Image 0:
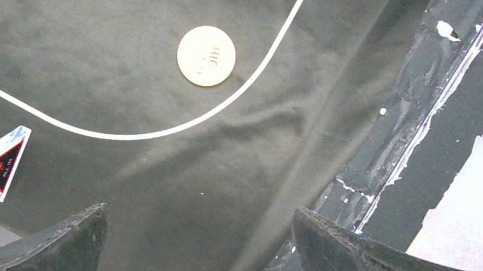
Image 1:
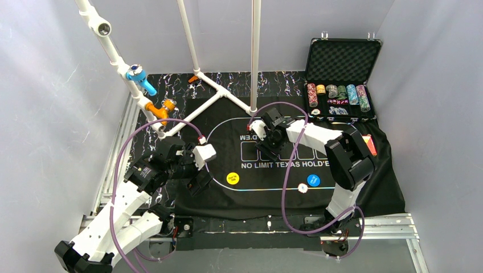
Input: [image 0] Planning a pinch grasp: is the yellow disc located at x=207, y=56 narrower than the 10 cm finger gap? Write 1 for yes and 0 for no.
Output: 1
